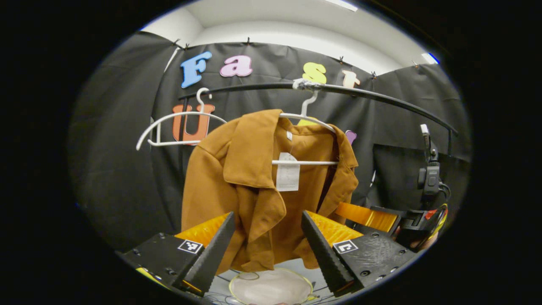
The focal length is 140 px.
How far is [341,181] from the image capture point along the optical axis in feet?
0.782

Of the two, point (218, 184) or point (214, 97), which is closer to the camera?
point (218, 184)

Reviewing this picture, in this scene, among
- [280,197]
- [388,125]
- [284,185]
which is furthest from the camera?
[388,125]

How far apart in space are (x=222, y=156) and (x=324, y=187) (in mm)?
219

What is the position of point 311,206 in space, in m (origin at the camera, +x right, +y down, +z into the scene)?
(0.081, 0.123, 0.264)

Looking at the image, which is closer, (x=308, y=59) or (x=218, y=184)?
(x=218, y=184)

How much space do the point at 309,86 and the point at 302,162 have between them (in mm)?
160

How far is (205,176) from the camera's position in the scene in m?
0.189

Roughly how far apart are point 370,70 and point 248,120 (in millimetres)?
1207

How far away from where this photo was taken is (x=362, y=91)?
7.07 inches

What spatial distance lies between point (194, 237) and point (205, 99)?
90.8 centimetres

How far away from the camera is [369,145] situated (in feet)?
2.647

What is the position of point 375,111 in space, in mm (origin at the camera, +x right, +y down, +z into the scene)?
(747, -363, 742)

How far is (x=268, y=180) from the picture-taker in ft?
0.585

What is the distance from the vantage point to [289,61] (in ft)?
2.382

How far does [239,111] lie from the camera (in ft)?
2.474

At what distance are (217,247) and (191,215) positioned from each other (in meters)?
0.124

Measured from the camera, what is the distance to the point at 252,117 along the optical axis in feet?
0.648

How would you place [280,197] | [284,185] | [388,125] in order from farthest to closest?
[388,125], [284,185], [280,197]

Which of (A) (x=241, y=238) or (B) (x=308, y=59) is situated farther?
(B) (x=308, y=59)

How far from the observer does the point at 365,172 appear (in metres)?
0.829

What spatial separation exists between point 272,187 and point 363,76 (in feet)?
3.737

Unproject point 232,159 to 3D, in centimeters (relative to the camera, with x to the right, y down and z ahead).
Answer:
(-5.9, 0.8, 19.4)
